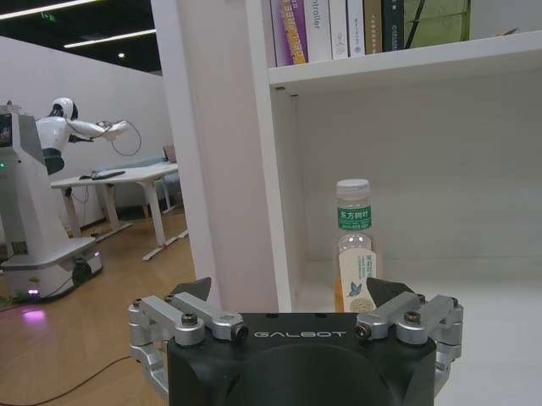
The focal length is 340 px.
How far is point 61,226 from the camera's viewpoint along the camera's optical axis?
2.365 meters

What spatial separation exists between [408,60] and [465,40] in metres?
0.153

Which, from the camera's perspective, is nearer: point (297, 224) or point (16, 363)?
point (297, 224)

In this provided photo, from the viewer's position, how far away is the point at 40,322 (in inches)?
78.62

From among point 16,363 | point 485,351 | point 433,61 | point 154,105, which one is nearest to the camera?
point 433,61

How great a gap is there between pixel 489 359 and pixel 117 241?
11.575 feet

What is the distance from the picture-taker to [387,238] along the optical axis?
2.124 feet

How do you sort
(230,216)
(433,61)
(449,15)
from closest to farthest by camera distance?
(433,61), (449,15), (230,216)

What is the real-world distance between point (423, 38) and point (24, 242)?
2575 mm

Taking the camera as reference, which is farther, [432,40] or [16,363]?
[16,363]

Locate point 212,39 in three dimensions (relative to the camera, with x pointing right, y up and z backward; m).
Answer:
(-0.109, 0.319, -0.624)

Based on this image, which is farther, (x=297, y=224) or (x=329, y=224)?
(x=329, y=224)

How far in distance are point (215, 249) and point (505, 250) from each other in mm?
571

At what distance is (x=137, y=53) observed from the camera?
540.6 cm

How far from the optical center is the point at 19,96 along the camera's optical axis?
3.203m

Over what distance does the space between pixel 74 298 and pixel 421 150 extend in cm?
244.5

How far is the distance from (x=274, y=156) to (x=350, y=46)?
0.167 metres

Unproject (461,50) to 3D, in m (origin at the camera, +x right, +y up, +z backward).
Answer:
(0.200, 0.165, -0.342)

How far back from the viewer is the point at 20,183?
2.095 m

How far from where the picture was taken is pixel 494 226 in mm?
601

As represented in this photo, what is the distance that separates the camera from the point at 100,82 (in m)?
4.208

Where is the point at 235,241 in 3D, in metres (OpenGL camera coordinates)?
(-0.077, -0.073, -0.720)

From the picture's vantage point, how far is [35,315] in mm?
2082
